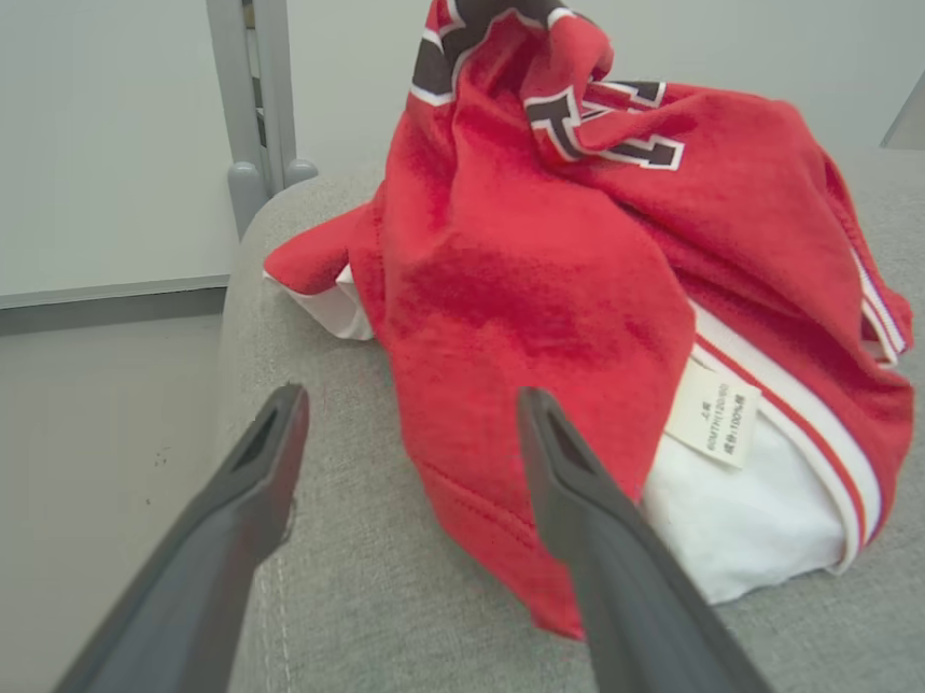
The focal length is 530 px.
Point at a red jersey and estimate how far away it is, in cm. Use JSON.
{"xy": [545, 297], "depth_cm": 13.9}
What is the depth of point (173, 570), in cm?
6.5
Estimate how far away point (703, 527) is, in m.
0.139
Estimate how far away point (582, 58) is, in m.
0.150
